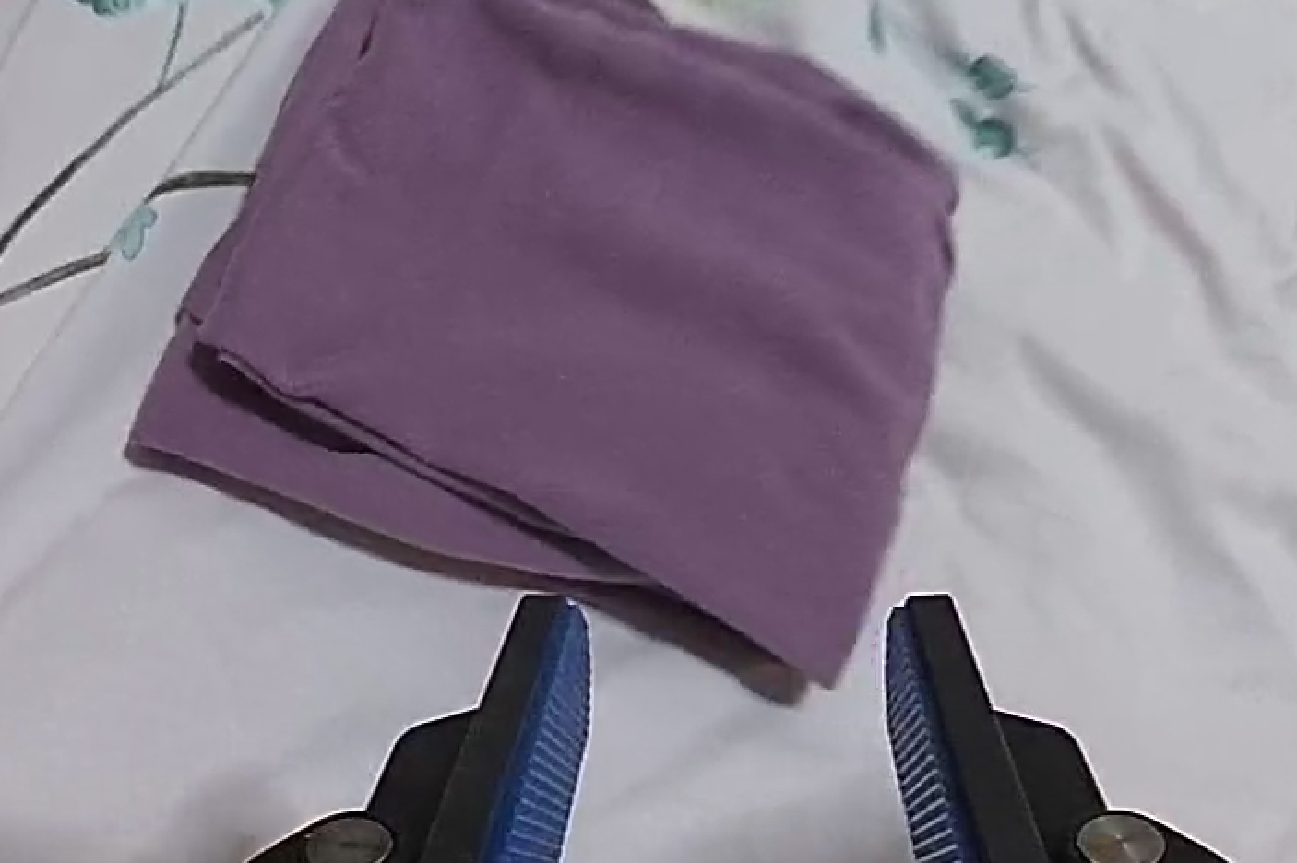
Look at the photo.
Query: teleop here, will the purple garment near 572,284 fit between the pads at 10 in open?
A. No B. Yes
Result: B. Yes
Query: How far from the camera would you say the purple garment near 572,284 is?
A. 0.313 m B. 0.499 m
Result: A. 0.313 m
